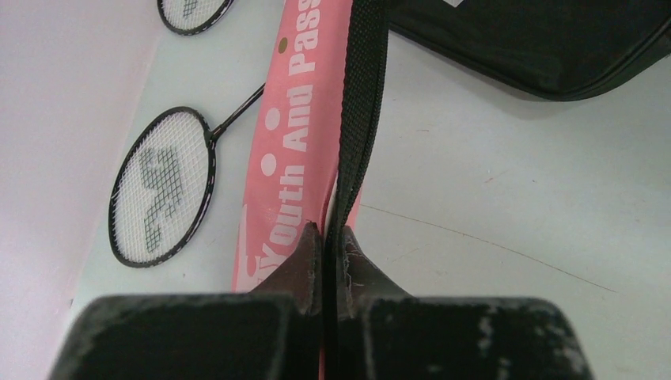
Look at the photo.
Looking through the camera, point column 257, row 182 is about 18 cm away.
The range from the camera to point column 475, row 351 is 3 cm.
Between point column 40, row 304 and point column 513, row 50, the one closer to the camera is point column 513, row 50.
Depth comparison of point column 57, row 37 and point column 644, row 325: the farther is point column 57, row 37.
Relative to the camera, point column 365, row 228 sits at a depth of 27 cm.
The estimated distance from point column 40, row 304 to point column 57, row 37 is 39 cm.
